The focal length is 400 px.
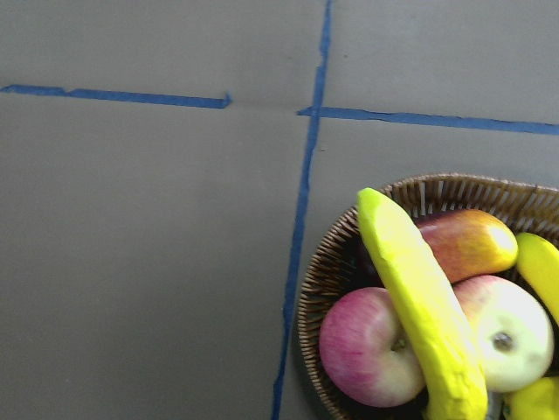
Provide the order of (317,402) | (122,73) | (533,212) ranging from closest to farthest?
1. (533,212)
2. (317,402)
3. (122,73)

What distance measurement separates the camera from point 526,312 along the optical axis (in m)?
0.276

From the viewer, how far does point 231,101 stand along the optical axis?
40.3 cm

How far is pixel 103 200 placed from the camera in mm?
409

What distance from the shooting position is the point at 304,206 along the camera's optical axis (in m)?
0.381

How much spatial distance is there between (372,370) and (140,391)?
0.233m

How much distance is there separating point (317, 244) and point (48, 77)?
13.35 inches

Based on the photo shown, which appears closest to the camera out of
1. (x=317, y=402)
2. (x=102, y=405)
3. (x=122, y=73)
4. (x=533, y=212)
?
(x=533, y=212)

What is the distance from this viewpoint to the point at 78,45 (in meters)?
0.434

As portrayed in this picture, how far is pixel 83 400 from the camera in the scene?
1.273 ft

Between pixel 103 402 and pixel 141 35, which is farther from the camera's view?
pixel 141 35

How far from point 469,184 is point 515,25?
174mm

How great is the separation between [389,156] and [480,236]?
4.46 inches

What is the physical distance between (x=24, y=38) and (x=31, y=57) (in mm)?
25

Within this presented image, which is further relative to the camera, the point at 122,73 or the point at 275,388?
the point at 122,73

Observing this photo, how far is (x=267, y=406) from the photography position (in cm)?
36.5

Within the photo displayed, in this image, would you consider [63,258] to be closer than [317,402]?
No

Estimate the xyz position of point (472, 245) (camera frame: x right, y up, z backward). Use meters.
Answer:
(0.142, -0.027, -0.300)

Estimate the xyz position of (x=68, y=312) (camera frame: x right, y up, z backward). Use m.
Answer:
(-0.210, -0.103, -0.400)

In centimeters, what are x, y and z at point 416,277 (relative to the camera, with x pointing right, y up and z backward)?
(8.8, -4.5, -26.3)

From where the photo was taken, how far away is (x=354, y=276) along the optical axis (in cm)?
34.9

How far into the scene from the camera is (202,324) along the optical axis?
15.03 inches

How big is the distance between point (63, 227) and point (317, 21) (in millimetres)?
330
